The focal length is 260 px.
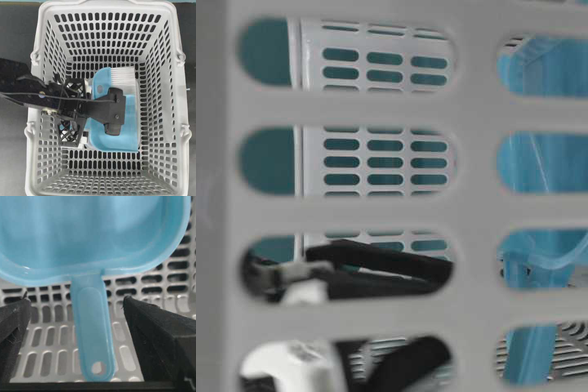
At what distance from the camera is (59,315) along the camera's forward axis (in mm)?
276

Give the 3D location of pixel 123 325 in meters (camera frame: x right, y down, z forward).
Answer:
(0.027, 0.033, 0.275)

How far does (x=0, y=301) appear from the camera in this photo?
25.5cm

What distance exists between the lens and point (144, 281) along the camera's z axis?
0.921ft

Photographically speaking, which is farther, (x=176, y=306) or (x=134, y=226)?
(x=176, y=306)

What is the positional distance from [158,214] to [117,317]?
0.123 metres

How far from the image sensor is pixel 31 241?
0.201 metres

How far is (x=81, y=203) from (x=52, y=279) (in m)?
0.062

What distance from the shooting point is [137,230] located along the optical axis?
199 mm

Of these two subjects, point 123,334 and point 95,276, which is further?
point 123,334

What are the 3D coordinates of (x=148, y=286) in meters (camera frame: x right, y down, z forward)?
(0.053, -0.008, 0.278)

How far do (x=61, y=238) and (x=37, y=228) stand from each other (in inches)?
0.80

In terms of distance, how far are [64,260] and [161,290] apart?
0.127m

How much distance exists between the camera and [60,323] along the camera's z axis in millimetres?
276

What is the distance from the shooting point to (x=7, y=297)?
255mm

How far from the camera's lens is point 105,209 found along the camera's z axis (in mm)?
196

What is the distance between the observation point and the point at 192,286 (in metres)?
0.281

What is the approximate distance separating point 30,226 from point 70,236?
32 mm

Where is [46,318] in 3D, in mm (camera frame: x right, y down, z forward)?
(-55, 26, 276)

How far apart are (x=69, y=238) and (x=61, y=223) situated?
0.49 inches

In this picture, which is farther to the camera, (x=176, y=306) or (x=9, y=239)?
(x=176, y=306)
